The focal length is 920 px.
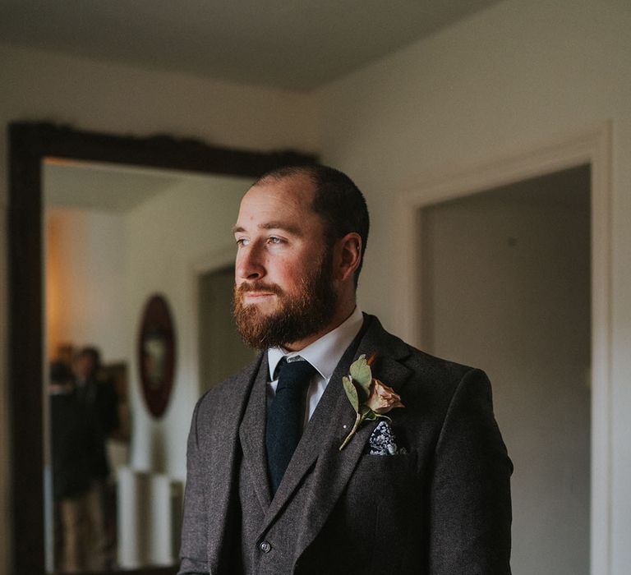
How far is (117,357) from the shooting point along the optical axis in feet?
14.0

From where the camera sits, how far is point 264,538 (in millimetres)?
1550

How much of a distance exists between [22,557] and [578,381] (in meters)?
2.48

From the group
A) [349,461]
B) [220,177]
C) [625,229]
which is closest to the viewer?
[349,461]

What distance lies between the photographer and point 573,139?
10.1ft

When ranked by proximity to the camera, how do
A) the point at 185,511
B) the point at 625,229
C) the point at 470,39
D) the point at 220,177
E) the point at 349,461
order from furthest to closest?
the point at 220,177 > the point at 470,39 > the point at 625,229 > the point at 185,511 > the point at 349,461

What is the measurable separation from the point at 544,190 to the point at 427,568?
2451mm

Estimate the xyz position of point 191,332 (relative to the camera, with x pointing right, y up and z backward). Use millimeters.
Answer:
(-569, -205, -4230)

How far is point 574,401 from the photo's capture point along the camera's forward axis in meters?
4.14

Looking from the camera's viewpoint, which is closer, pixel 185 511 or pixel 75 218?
pixel 185 511

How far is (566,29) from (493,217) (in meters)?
1.09

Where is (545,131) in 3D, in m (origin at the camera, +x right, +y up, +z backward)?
(0.80, 0.54, -3.22)

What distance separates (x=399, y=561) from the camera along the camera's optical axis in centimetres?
151

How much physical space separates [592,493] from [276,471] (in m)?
1.78

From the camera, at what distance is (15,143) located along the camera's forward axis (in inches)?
149

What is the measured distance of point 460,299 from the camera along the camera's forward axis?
4.01 metres

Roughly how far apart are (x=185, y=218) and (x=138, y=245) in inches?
9.9

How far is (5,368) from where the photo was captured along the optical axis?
148 inches

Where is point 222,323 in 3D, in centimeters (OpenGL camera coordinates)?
(-43, -16, -422)

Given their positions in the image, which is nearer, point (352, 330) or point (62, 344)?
point (352, 330)

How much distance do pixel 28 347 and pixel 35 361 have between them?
0.22 feet

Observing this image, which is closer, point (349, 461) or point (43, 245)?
point (349, 461)

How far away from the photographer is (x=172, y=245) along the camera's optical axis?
4141 mm
